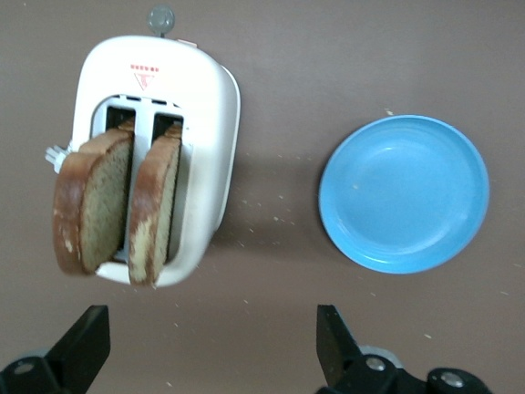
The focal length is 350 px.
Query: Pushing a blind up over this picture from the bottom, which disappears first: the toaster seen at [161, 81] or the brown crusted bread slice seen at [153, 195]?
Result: the brown crusted bread slice
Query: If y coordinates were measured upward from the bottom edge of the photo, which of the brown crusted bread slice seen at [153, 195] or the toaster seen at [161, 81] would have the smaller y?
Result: the brown crusted bread slice
